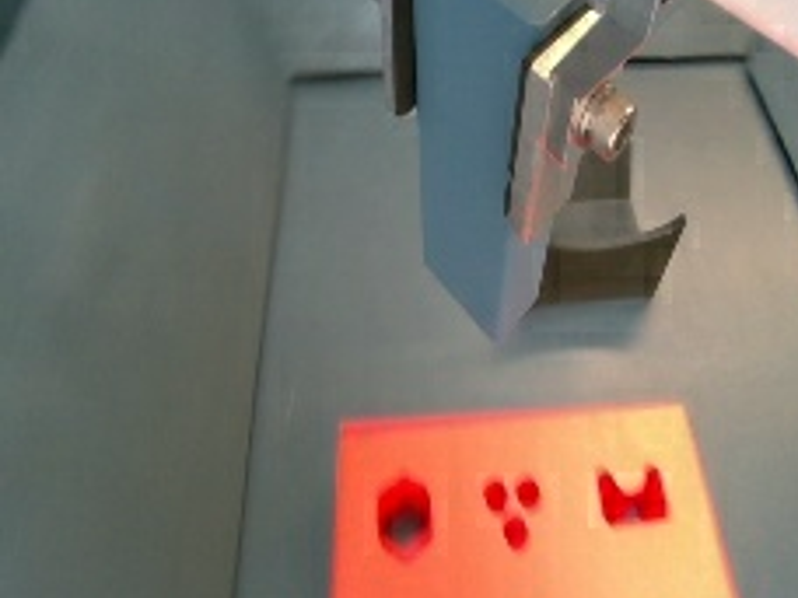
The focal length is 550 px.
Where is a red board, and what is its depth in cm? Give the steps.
Pixel: (586, 543)
Endpoints: (337, 550), (722, 550)
Size in pixels = 722 - 337 = 385 px
True size: about 22.9 cm
Depth = focal length * true size / size in pixels = 550 * 22.9 / 385 = 32.7 cm
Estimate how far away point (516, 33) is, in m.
0.115
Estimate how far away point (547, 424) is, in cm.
35.9
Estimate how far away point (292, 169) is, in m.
0.527
